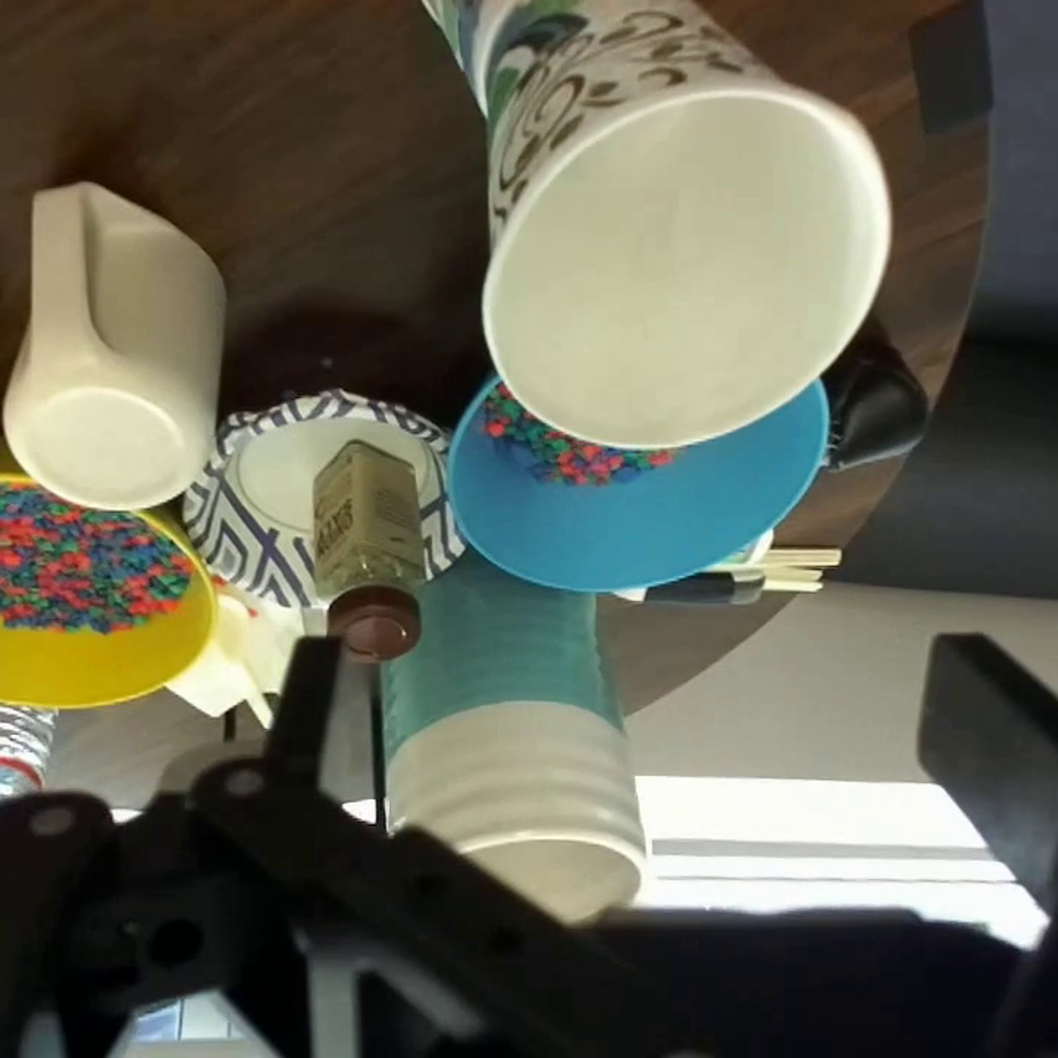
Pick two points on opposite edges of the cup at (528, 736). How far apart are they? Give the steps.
True size ≈ 11.7 cm
Opposite edges: (387, 761), (620, 720)
Size in the image = √((620 − 387)² + (761 − 720)²) = 237 px
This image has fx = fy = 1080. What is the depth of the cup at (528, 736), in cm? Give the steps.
Distance = focal length × true size / size in the image = 1080 × 11.7 / 237 = 53.3 cm
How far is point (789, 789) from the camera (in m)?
1.26
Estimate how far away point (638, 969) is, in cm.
8.8
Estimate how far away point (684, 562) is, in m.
0.55
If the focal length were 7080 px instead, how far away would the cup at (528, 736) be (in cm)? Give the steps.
Distance = focal length × true size / size in the image = 7080 × 11.7 / 237 = 349.5 cm
